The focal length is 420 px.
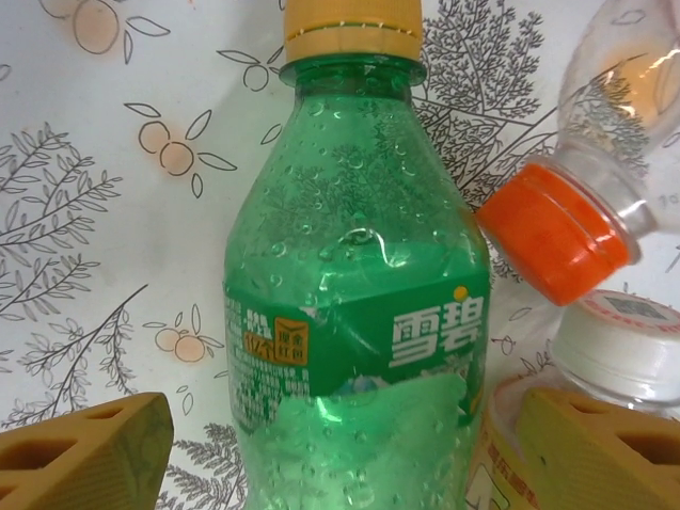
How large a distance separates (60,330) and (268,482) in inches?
3.54

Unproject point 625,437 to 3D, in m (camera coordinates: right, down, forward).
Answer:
(0.048, 0.031, 0.070)

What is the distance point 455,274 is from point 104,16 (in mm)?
107

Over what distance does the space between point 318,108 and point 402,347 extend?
0.169ft

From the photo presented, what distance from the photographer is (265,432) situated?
8.5 cm

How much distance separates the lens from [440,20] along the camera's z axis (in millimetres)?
109

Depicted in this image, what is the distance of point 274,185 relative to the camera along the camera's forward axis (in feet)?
0.284

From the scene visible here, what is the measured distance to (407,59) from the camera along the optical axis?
84 mm

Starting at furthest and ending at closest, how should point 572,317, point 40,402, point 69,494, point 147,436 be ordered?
point 40,402 > point 572,317 > point 147,436 > point 69,494

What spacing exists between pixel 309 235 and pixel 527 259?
4.6 centimetres

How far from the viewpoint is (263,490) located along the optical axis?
0.297 feet

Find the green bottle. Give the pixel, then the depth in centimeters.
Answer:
(357, 320), 7.4 centimeters

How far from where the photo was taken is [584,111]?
117mm

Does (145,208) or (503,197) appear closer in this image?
(503,197)

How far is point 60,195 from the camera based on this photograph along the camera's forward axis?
0.119 m

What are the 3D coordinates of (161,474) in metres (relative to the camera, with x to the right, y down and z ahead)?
(-0.039, 0.048, 0.091)

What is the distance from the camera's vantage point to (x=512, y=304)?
13.7cm

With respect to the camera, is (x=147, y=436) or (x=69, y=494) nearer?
(x=69, y=494)
